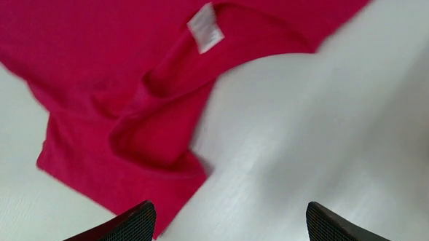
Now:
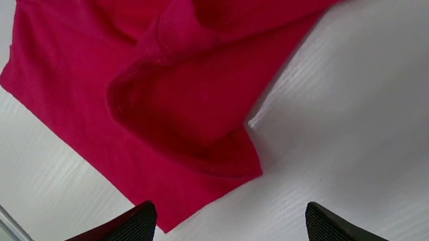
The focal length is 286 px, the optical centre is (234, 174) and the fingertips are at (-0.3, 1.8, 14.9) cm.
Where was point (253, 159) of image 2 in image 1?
[200, 168]
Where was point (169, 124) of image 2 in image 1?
[144, 154]
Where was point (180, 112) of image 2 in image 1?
[149, 147]
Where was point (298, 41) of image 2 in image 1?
[204, 99]
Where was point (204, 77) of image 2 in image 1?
[159, 126]
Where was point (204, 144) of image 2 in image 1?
[166, 163]
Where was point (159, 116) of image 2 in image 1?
[137, 151]
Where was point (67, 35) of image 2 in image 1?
[80, 126]
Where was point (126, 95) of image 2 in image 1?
[119, 141]
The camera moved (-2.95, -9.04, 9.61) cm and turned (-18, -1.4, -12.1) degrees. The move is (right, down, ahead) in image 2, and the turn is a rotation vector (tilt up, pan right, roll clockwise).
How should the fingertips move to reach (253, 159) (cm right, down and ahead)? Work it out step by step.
In image 1: (200, 168)
Lens distortion: small
With the camera's turn undone = (200, 168) rotated by (18, 1.4, 12.1) degrees = (217, 68)
Parallax in y = 68 - 159 = -91 px
Pixels from centre = 68 - 174 = -106 px
Depth = (focal length * move down - pixels from centre * move ahead) / parallax = (286 * (-9.04) - (-106) * 9.61) / (-91) = (-2585.44 - (-1018.66)) / (-91) = -1566.78 / (-91) = 17.2 cm
Right of the camera = (x - centre x) * depth / focal length = (253 - 234) * 17.2 / 286 = 1.1 cm
Down from the camera = (y - centre y) * depth / focal length = (159 - 174) * 17.2 / 286 = -0.9 cm
Offset = (right, down, depth) - fingertips = (1.1, -0.9, 17.2) - (-0.3, 1.8, 14.9) = (1.4, -2.7, 2.3) cm
Between the fingers? no
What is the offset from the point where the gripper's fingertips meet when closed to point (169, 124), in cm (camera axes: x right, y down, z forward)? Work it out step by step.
In image 1: (144, 154)
Lens distortion: small
With the camera's turn undone = (144, 154) rotated by (18, 1.4, 12.1) degrees = (161, 40)
Parallax in y = 40 - 124 = -84 px
Pixels from centre = 40 - 174 = -134 px
Depth = (focal length * move down - pixels from centre * move ahead) / parallax = (286 * (-9.04) - (-134) * 9.61) / (-84) = (-2585.44 - (-1287.74)) / (-84) = -1297.7 / (-84) = 15.4 cm
Right of the camera = (x - centre x) * depth / focal length = (169 - 234) * 15.4 / 286 = -3.5 cm
Down from the camera = (y - centre y) * depth / focal length = (124 - 174) * 15.4 / 286 = -2.7 cm
Offset = (right, down, depth) - fingertips = (-3.5, -2.7, 15.4) - (-0.3, 1.8, 14.9) = (-3.2, -4.5, 0.5) cm
Between the fingers? no
